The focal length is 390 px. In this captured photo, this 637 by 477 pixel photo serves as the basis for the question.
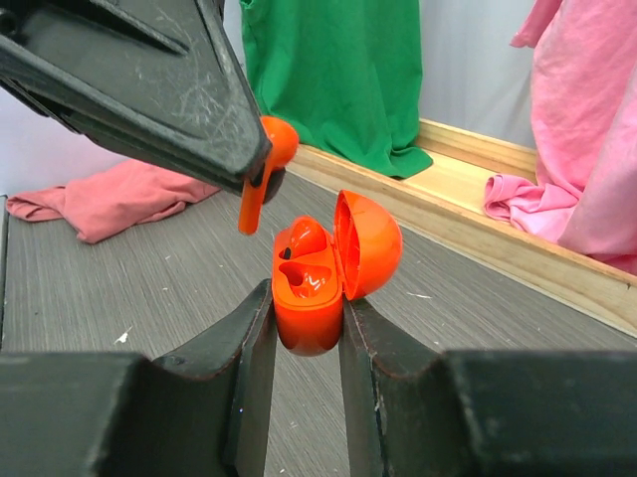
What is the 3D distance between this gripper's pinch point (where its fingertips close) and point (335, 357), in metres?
0.211

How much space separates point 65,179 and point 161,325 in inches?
15.39

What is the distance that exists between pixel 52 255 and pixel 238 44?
43.1 cm

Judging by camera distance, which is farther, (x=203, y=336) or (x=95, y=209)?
(x=95, y=209)

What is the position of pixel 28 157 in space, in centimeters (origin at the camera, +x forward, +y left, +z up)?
(57.7, 42.5, 12.8)

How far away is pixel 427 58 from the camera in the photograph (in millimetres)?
722

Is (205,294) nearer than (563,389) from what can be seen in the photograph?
No

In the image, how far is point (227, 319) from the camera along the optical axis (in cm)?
10.3

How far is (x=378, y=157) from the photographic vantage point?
0.616 m

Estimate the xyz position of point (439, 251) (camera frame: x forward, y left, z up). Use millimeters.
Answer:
(460, -149, -11)

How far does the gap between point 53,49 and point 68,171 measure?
614 millimetres

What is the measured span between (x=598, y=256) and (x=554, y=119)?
207 millimetres

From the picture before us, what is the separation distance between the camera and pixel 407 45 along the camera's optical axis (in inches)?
23.66

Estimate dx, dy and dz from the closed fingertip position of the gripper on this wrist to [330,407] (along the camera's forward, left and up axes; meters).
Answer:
(0.155, -0.016, -0.111)

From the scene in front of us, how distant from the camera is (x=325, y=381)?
324mm

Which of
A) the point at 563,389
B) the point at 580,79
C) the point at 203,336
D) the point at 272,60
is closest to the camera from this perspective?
the point at 563,389

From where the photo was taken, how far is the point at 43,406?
0.102 feet

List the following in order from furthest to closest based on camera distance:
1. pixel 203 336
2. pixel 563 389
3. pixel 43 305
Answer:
pixel 43 305 → pixel 203 336 → pixel 563 389

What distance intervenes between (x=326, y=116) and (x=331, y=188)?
138 mm

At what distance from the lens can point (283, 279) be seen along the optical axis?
0.115 m

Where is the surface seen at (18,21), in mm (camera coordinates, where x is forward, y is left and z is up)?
(98, 74, 56)

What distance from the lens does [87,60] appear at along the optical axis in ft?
0.318

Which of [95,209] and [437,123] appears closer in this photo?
[95,209]

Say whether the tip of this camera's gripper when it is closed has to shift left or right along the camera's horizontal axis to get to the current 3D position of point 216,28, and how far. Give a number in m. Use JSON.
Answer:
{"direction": "left", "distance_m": 0.022}

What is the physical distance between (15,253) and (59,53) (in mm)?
486

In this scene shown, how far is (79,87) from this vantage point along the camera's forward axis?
0.093 metres

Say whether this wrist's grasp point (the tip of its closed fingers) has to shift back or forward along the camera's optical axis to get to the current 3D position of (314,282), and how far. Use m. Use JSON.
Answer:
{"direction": "back", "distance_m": 0.034}
